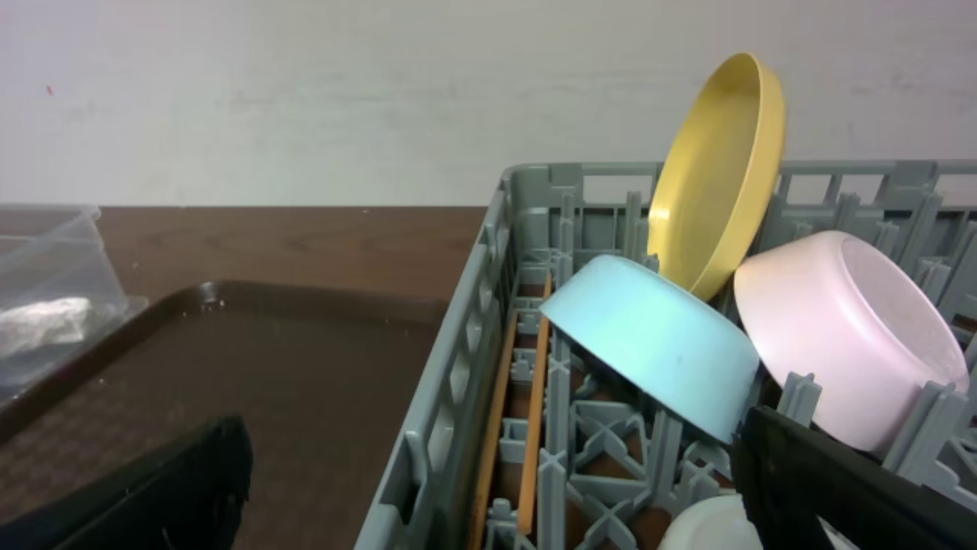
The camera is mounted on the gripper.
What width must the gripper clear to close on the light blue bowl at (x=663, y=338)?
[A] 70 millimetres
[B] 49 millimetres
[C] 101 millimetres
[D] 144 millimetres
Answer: B
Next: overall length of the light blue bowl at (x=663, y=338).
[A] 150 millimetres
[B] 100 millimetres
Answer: B
